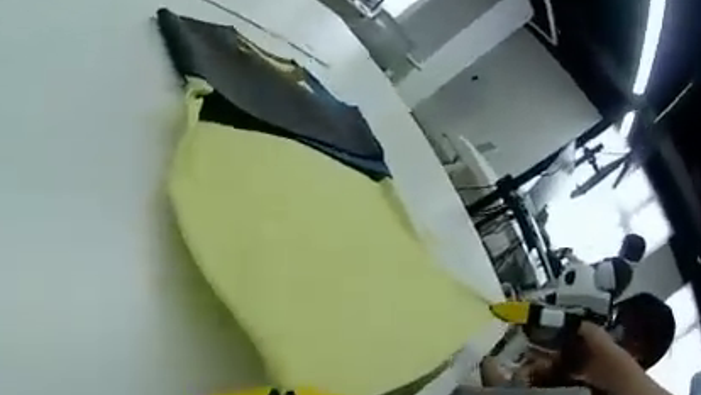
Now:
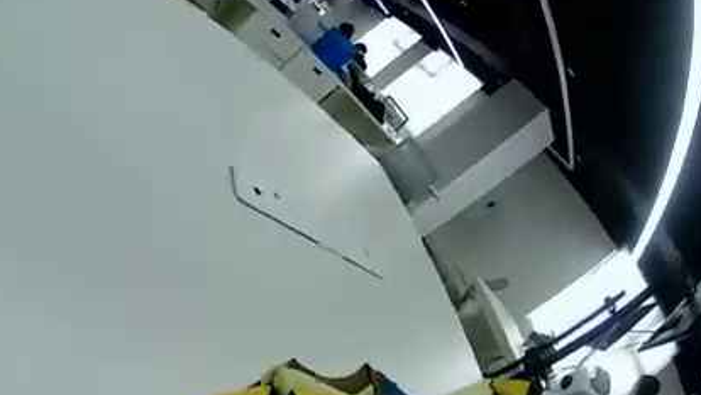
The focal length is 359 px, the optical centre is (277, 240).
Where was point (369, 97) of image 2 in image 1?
out of view
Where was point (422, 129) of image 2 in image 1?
[402, 10]
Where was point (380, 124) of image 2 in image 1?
[350, 0]
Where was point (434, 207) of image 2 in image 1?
[417, 78]
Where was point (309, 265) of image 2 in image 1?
[255, 35]
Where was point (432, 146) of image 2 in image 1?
[409, 21]
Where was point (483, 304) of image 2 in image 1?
[470, 162]
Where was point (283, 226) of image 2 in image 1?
[235, 15]
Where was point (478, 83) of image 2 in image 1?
out of view
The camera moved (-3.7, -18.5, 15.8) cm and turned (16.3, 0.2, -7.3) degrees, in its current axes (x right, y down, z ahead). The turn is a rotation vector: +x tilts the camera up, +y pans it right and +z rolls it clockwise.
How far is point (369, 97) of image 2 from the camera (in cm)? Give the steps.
In image 1: out of view, so can't triangulate
Depth ≈ 263.5 cm
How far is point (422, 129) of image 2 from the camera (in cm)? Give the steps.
In image 1: (402, 10)
Lens distortion: too large to triangulate
Depth ≈ 507.1 cm
